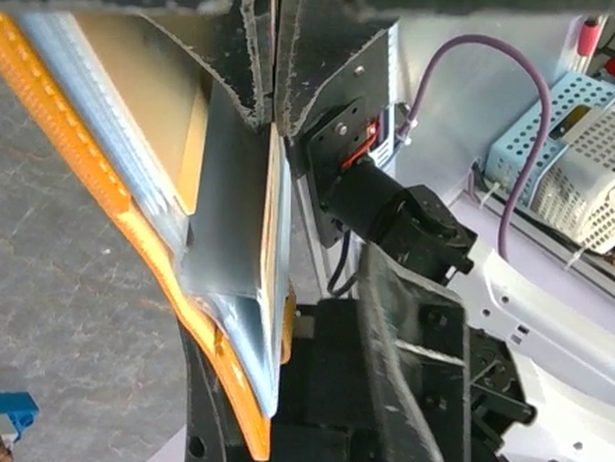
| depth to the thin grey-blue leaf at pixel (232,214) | 11.8 cm. |
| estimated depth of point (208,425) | 21.7 cm. |
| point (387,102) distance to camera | 56.2 cm. |
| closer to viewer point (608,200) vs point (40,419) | Point (40,419). |
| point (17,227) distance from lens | 34.1 cm. |
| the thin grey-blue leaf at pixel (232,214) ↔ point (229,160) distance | 1.2 cm. |
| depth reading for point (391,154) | 64.6 cm. |
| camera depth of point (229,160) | 12.1 cm. |
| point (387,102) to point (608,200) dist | 70.1 cm. |
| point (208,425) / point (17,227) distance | 19.6 cm. |
